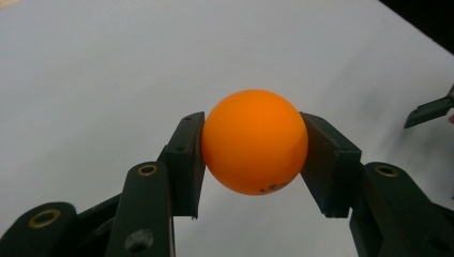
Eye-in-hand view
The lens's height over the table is 20.7 centimetres.
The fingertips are 10.8 centimetres off the table.
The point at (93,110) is 0.0 centimetres above the table.
